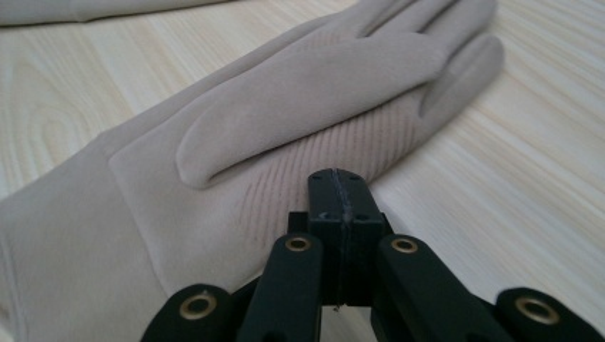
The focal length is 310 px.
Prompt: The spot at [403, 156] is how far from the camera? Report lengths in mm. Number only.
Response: 125

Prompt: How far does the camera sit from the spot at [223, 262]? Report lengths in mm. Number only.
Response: 93

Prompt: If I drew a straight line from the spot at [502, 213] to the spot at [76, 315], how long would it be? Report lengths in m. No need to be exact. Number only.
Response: 0.14

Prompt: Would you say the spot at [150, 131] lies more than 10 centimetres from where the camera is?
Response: yep

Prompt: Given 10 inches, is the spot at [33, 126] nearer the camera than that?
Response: yep

